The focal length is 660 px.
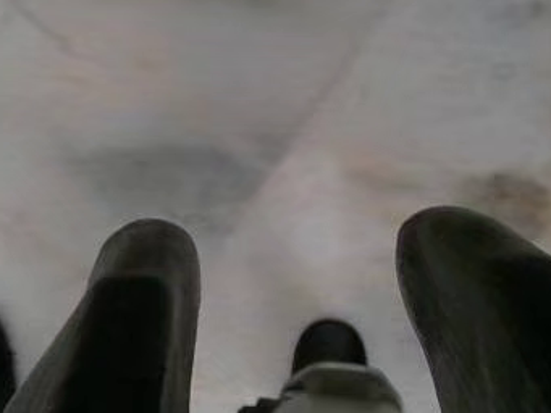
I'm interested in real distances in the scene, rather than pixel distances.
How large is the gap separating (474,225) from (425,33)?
588mm

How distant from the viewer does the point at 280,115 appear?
2.097ft

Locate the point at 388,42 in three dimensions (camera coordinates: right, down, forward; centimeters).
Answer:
(10.8, -15.8, 64.6)

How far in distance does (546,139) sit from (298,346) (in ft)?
1.005

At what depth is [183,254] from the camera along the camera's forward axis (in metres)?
0.101

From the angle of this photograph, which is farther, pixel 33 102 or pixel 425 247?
pixel 33 102

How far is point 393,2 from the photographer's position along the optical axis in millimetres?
648

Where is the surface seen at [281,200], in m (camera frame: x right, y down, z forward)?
(0.005, -0.005, 0.635)

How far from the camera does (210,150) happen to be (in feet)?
2.087

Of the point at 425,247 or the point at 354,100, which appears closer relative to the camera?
the point at 425,247

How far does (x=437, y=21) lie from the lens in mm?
649

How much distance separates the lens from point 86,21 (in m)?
0.640

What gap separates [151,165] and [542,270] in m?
0.577

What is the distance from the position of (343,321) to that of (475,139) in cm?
21.5

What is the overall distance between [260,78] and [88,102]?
0.566 feet

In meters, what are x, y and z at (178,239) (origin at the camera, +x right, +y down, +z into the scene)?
(-0.016, 0.005, 0.106)

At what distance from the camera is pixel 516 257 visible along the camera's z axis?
82mm

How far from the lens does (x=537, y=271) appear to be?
0.257 ft

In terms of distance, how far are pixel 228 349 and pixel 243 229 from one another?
0.115 m

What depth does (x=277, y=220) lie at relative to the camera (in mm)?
634

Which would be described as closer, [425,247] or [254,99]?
[425,247]
